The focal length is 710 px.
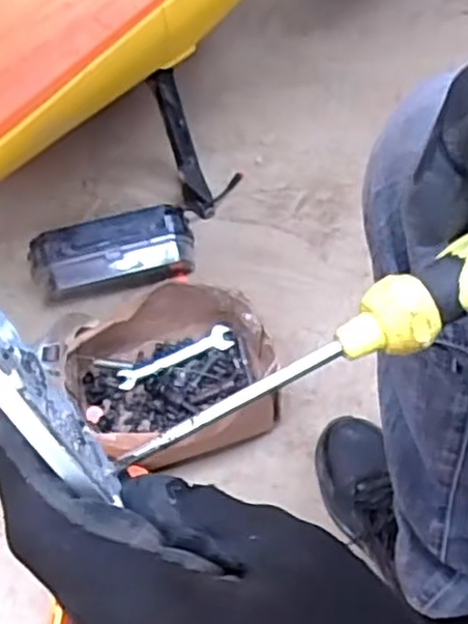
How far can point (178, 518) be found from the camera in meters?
0.21

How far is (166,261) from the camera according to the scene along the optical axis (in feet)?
2.72

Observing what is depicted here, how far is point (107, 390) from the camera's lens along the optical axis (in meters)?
0.77

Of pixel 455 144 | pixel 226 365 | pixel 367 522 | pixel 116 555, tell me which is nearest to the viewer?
pixel 116 555

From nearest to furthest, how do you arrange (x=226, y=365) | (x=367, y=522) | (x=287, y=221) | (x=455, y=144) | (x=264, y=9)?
(x=455, y=144)
(x=367, y=522)
(x=226, y=365)
(x=287, y=221)
(x=264, y=9)

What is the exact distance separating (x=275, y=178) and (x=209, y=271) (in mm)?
166

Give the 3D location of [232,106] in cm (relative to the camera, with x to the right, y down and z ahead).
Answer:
(-0.5, -27.3, 100.5)

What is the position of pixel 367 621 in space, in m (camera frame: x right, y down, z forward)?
(0.033, 0.077, 0.173)

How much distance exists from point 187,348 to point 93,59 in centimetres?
30.2

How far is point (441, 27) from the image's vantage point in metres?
1.11

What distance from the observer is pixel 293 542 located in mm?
194

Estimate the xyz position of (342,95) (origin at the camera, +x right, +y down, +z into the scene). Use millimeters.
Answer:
(143, -287, 1023)

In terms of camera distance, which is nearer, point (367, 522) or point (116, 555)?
point (116, 555)

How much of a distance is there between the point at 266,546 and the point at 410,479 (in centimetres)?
33.6

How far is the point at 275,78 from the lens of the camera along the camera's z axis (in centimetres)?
105.7

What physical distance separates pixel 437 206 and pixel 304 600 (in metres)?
0.14

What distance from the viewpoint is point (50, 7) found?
27.47 inches

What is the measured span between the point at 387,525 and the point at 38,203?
592 millimetres

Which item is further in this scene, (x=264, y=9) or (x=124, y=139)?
(x=264, y=9)

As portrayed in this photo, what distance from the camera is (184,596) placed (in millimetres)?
167

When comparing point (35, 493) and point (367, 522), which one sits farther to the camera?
point (367, 522)

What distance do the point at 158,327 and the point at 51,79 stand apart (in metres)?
0.27

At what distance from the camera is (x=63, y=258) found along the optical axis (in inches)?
31.47
